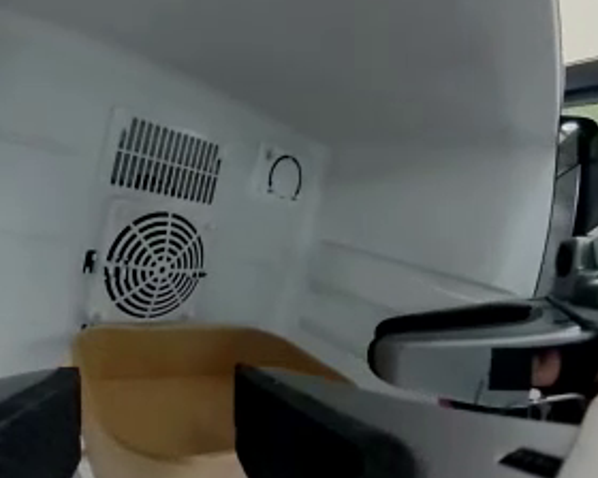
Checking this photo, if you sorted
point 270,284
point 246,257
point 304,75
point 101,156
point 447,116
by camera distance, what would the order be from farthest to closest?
point 270,284 → point 246,257 → point 447,116 → point 304,75 → point 101,156

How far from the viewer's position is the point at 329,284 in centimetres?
33.2

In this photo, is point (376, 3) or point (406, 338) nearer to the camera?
point (376, 3)

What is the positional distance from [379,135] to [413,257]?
0.343 ft

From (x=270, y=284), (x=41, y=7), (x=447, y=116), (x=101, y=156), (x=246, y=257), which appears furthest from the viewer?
(x=270, y=284)

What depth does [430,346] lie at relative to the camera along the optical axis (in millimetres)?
155

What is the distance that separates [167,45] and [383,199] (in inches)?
8.75

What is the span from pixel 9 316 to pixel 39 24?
18.2cm

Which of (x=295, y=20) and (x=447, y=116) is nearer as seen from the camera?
(x=295, y=20)

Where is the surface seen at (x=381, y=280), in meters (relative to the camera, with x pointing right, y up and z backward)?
(0.072, -0.036, -0.304)

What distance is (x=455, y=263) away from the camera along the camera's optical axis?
0.270 meters

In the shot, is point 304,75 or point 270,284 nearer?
point 304,75

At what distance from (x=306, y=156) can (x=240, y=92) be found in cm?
11.6

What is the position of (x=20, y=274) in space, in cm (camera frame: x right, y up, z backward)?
(-15.9, -2.5, -14.2)

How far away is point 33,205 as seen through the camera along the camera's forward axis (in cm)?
14.0

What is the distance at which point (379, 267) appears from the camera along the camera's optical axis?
12.05 inches

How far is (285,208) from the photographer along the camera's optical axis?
0.315m

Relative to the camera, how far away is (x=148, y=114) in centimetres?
18.7

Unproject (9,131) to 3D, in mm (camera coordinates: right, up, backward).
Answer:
(-150, 59, -120)

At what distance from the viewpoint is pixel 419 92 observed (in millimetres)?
195

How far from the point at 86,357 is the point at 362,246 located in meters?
0.251

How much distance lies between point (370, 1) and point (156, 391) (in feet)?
0.657

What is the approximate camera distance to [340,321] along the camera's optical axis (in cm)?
32.2
